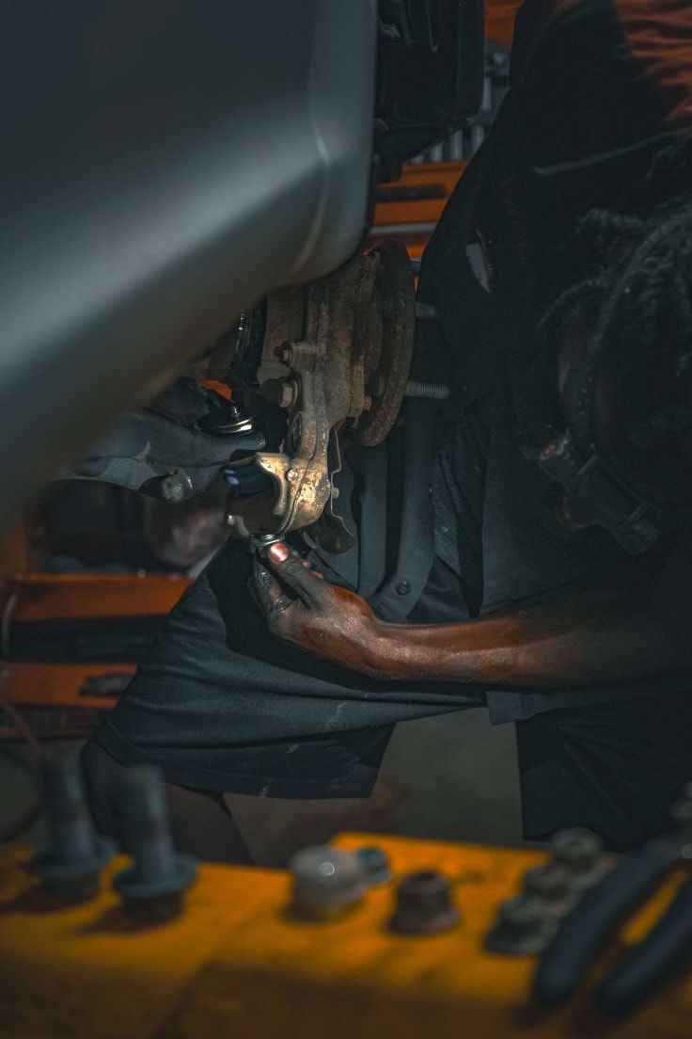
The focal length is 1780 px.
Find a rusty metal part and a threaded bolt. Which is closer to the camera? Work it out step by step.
Rusty metal part: at (333, 379), depth ≈ 137.6 cm
Threaded bolt: at (70, 833), depth ≈ 94.0 cm
Depths: 94.0 < 137.6
Closer to the camera: threaded bolt
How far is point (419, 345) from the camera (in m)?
1.459
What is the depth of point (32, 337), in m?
0.911
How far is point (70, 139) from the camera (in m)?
0.955
